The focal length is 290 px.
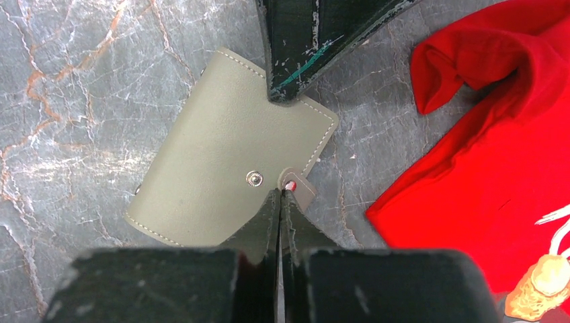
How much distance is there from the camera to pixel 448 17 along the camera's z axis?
192mm

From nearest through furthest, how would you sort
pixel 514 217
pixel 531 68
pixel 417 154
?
1. pixel 531 68
2. pixel 417 154
3. pixel 514 217

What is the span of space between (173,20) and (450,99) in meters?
0.18

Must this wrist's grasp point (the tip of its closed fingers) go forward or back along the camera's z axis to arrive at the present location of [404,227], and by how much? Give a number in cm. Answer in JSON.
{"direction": "forward", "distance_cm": 4.5}

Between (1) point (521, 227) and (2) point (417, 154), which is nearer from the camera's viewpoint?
(2) point (417, 154)

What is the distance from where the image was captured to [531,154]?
215 mm

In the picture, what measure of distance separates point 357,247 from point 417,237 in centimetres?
4.1

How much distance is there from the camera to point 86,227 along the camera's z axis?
0.528 feet

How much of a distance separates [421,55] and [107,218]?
213 mm

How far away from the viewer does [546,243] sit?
0.781 ft

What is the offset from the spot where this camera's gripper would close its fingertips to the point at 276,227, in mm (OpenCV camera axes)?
(-1, 4, -55)

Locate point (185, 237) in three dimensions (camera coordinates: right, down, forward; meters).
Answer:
(-0.052, 0.040, 0.153)

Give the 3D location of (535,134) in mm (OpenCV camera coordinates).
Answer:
(185, -21, 212)

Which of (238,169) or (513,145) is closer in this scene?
(238,169)

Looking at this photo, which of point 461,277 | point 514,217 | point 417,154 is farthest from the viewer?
point 514,217

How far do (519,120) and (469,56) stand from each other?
0.150ft

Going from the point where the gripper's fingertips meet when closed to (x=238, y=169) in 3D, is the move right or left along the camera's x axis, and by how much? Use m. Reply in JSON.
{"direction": "left", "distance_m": 0.022}

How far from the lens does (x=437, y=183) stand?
18.5 cm

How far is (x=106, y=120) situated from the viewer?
15.6 cm

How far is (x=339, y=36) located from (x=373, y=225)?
125 millimetres

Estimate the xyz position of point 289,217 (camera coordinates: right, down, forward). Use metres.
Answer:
(0.002, 0.019, 0.102)

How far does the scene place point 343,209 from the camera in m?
0.20

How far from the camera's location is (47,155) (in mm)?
152

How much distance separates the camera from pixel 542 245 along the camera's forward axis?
0.779 feet

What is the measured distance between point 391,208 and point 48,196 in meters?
0.20

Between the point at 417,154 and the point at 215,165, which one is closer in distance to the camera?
the point at 215,165

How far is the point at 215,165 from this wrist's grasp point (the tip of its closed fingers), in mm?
37
